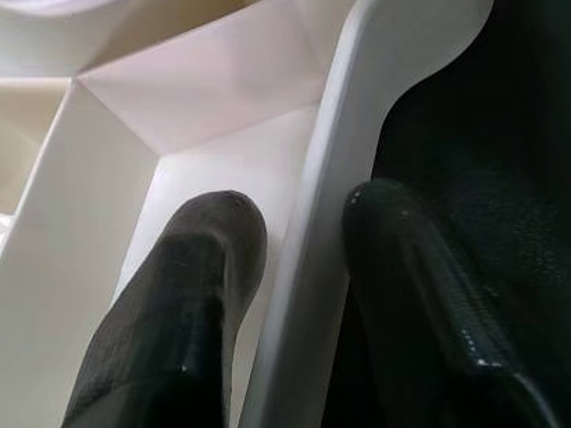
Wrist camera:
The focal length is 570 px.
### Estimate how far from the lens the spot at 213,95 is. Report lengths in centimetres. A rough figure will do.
Approximately 14 centimetres.

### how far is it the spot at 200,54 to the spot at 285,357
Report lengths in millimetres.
Straight line: 75 millimetres.

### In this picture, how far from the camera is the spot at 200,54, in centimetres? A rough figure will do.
13 centimetres, roughly.

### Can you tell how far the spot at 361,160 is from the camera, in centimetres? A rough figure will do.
Approximately 10 centimetres.

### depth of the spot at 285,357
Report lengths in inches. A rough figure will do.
Roughly 3 inches from the viewpoint.

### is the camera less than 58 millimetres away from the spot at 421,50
nope

